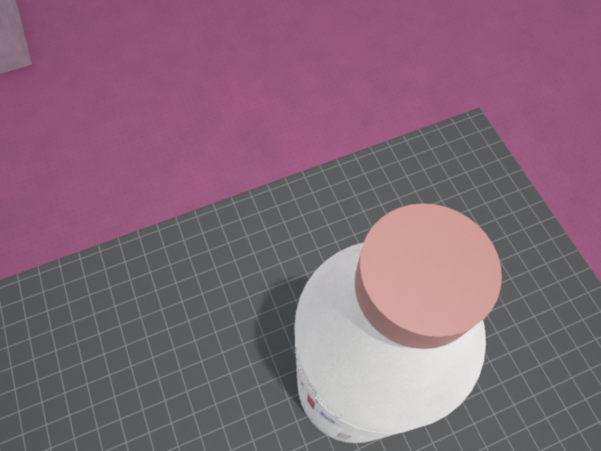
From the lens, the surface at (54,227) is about 40.2 inches away.
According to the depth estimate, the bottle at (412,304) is 4.1 inches from the camera.
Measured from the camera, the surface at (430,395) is 5.4 inches away.
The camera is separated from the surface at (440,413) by 5.8 inches.
